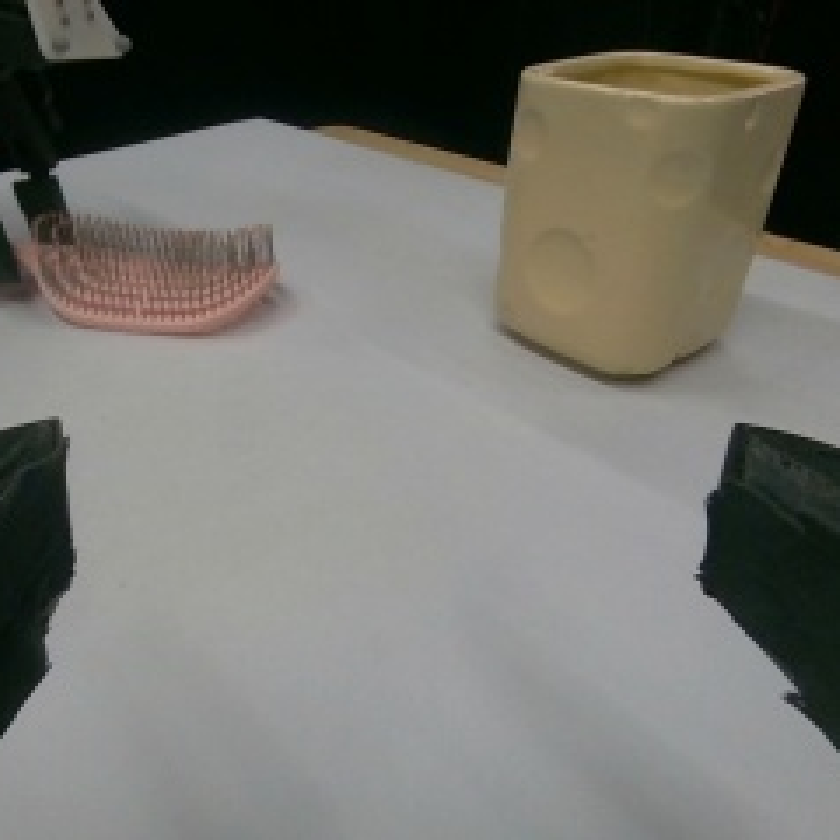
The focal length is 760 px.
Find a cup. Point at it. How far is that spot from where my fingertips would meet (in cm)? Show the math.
Where the fingertips would meet: at (370, 463), depth ≈ 11.2 cm
Cup: at (638, 211), depth ≈ 26.5 cm
Ahead = object depth - fingertip depth = 26.5 - 11.2 = 15.3 cm
Right of the fingertips ≈ 10.6 cm
Down from the fingertips ≈ -7.9 cm
Total distance = √(ahead² + right² + down²) = √(15.3² + 10.6² + (-7.9)²) = 20.2 cm
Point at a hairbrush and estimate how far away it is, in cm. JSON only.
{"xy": [148, 278], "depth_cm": 36.7}
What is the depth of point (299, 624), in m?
0.208
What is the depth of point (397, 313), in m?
0.365
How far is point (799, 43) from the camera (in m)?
1.686
